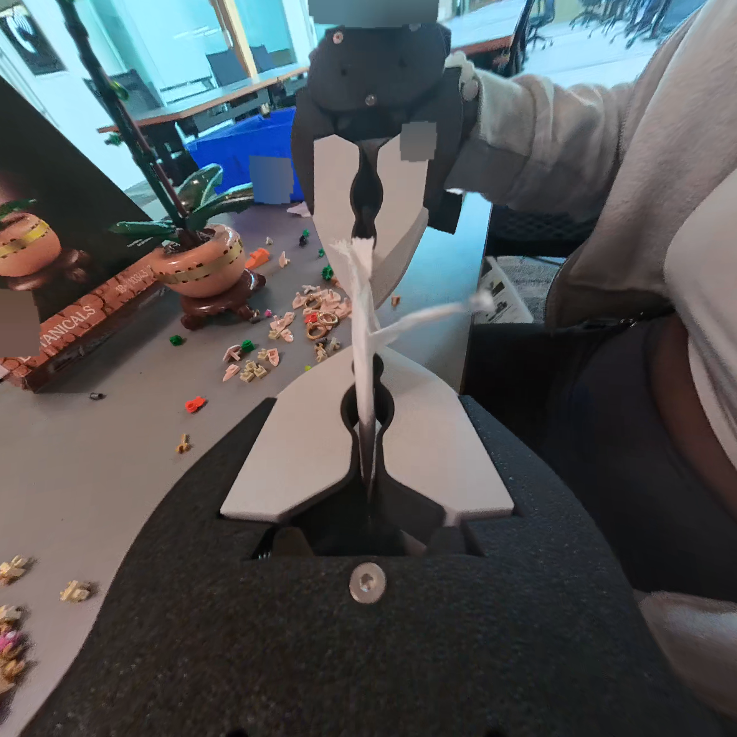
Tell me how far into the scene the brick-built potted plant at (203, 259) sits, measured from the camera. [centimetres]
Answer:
It's roughly 26.0 centimetres from the lens.
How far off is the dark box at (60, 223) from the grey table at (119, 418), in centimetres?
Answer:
19.1 centimetres
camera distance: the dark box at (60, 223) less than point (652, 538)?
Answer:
no
